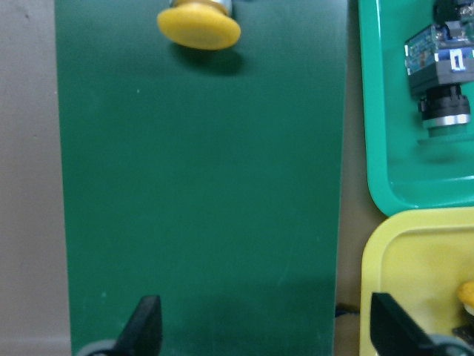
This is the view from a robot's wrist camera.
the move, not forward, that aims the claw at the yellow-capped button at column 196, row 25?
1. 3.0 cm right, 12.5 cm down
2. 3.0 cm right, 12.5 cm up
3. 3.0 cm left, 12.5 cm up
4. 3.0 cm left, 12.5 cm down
3
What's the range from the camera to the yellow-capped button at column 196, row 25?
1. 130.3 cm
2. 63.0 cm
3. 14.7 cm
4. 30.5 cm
3
